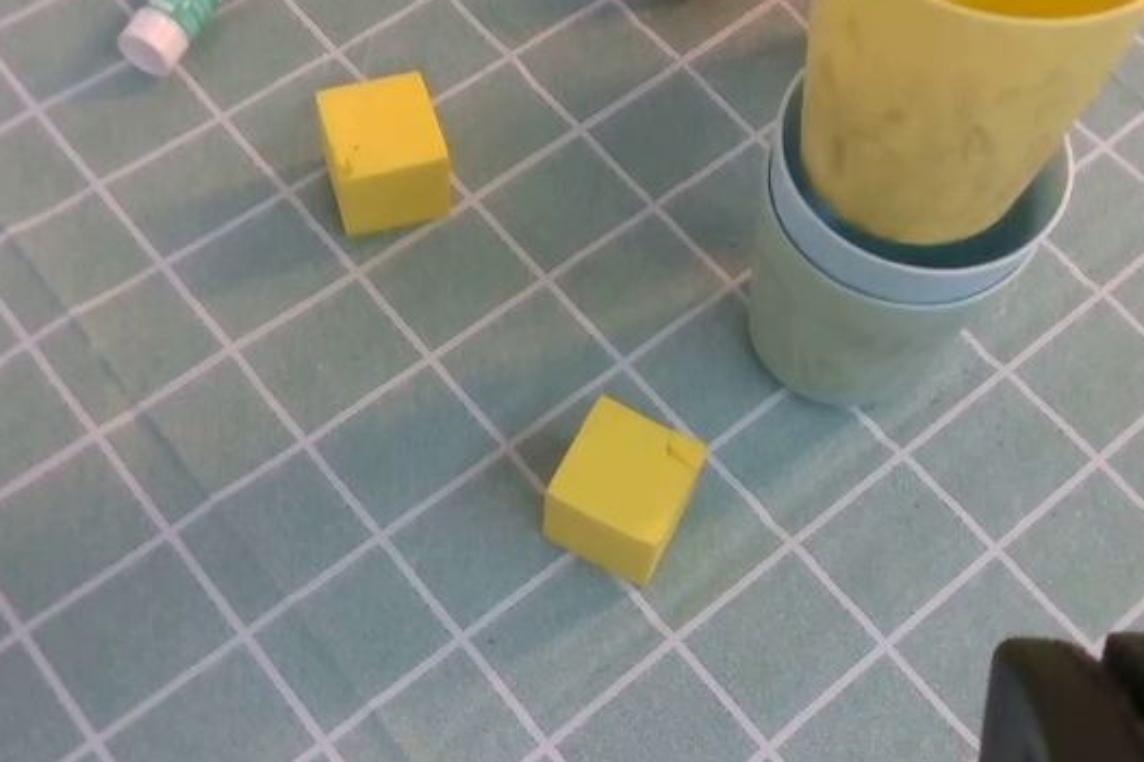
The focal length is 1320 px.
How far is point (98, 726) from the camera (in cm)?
37.0
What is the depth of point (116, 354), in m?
0.419
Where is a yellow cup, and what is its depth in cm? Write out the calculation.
Location: (964, 40)
Opposite edges: (808, 55), (1123, 55)
Size in the image = 1123 − 808 = 315 px
Actual size ≈ 6.7 cm
Depth = focal length × actual size / size in the image = 1320 × 6.7 / 315 = 28.1 cm
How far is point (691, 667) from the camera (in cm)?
38.5
